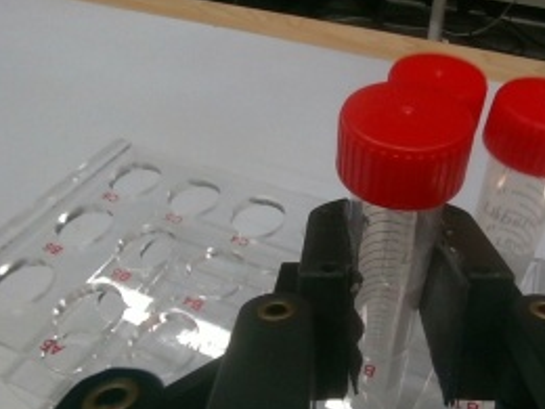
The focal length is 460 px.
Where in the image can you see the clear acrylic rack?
(105, 280)

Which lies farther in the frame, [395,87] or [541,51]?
[541,51]

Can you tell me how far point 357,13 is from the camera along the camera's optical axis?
1.957 meters

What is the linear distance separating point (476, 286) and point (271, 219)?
0.179 metres

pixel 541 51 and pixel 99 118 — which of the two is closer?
pixel 99 118

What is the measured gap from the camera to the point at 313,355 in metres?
0.063

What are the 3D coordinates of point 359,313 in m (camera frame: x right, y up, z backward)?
(0.017, -0.021, -0.087)

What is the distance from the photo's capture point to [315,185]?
0.263 metres

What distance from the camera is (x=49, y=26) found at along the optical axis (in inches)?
17.87

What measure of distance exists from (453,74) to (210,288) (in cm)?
8.5

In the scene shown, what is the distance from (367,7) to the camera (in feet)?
5.593

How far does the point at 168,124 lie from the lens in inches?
12.61

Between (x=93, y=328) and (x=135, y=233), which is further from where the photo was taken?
(x=135, y=233)

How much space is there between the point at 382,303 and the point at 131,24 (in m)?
0.436

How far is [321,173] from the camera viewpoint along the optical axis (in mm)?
271

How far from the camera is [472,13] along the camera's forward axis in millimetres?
1884

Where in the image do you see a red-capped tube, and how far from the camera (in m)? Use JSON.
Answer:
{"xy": [399, 217], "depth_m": 0.066}

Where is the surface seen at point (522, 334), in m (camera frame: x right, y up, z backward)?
(0.036, -0.019, -0.061)

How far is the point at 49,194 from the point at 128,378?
0.782 feet
